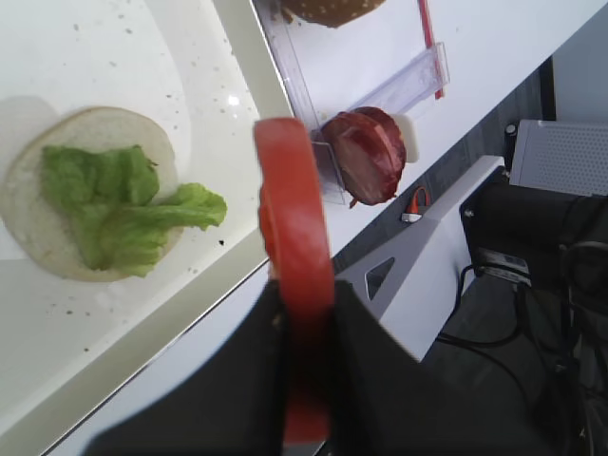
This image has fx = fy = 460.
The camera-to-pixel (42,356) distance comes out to 243 millimeters.
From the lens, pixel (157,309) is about 281 millimeters away.
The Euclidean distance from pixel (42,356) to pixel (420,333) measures 391 millimeters.
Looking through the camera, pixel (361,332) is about 88 millimeters away.
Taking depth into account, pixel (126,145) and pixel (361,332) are 188 millimeters apart.
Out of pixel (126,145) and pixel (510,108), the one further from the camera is pixel (510,108).
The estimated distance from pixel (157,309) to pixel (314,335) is 204 millimeters.
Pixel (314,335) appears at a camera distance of 102 millimeters.
